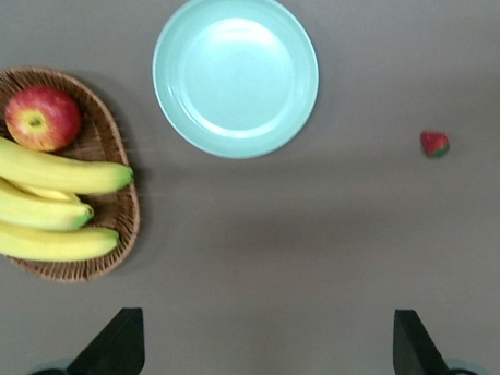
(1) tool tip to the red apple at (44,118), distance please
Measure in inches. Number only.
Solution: 16.6
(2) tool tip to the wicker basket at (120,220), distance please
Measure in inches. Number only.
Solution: 17.3
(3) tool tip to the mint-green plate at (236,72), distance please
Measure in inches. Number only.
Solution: 15.8
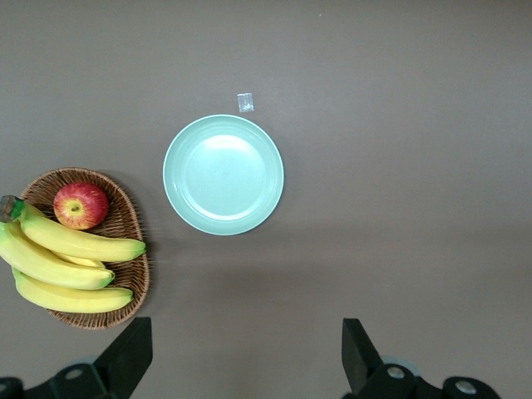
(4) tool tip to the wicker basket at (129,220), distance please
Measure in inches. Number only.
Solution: 17.2
